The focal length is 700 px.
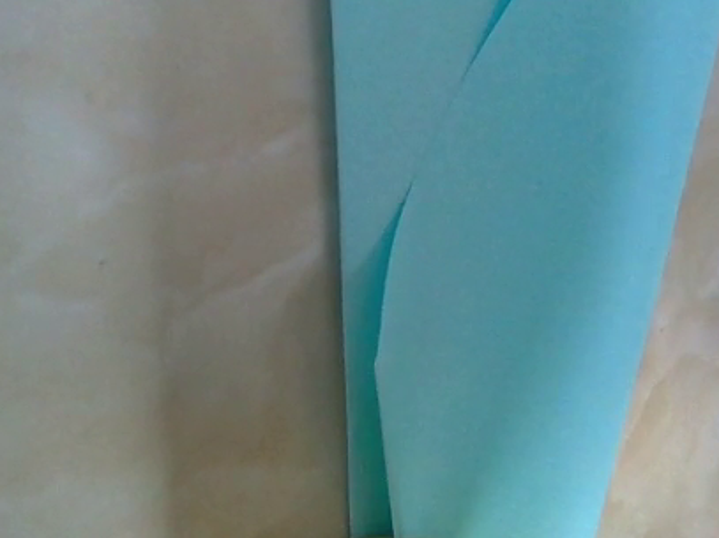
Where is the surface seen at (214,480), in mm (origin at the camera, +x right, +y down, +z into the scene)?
(-16, 23, 75)

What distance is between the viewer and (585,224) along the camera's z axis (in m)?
0.10

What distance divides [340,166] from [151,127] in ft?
0.07

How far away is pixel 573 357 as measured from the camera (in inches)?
4.16

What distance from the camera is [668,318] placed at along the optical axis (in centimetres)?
13.0

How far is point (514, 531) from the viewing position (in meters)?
0.10

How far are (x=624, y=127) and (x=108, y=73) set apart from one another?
7.4 cm

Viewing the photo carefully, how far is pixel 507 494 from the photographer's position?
0.328 feet

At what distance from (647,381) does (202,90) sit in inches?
3.91

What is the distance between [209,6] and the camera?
0.07 metres

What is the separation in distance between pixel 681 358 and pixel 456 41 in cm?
8.5

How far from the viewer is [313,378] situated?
8.2cm

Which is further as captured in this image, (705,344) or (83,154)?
(705,344)

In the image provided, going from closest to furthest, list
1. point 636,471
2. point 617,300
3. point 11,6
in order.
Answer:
1. point 11,6
2. point 617,300
3. point 636,471

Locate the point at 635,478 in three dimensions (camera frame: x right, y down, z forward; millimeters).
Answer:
(54, 41, 130)

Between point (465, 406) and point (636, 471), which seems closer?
point (465, 406)

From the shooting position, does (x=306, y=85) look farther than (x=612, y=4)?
No

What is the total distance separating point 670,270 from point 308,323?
80mm

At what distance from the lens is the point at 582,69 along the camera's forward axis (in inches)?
3.82

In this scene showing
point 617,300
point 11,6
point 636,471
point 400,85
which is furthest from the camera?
point 636,471

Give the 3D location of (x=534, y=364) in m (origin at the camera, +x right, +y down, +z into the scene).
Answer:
(0.026, 0.014, 0.100)

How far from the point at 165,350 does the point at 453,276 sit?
0.04 metres

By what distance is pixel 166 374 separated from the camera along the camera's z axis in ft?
0.23
